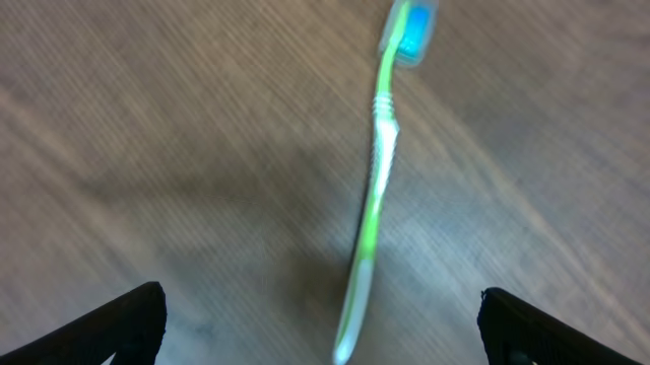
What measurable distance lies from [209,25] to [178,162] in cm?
7.7

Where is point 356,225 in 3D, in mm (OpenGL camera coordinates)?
(15, -21, -166)

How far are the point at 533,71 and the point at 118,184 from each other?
0.229 m

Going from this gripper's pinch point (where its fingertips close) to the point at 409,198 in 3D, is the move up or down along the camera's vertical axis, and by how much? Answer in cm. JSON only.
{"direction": "up", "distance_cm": 2.6}

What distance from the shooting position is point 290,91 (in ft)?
0.573

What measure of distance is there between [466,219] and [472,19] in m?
0.112

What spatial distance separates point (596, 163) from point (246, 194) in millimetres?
186

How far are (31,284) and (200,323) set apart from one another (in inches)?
3.30

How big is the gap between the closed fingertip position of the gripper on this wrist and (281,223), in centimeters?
7.4

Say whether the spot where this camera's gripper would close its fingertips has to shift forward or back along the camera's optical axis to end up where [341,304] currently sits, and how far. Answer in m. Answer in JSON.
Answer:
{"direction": "forward", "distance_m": 0.065}

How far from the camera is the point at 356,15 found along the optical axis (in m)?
0.182

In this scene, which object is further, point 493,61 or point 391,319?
point 493,61

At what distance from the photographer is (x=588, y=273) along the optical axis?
0.166 metres

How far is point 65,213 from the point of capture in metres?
0.163

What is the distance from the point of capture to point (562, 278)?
166mm

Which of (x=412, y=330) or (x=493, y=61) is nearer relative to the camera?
(x=412, y=330)

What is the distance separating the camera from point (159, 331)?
0.302 feet

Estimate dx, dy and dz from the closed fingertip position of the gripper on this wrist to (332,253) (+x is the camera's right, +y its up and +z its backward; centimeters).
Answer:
(0.4, -0.1, -6.9)

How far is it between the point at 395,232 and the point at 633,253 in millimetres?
124

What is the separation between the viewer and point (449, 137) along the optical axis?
0.570 feet

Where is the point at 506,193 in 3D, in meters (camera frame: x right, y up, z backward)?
(0.094, -0.005, -0.171)

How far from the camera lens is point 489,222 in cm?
16.8

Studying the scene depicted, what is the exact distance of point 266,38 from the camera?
0.585ft

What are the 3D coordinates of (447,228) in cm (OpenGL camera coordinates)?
(6.1, -2.3, -16.7)
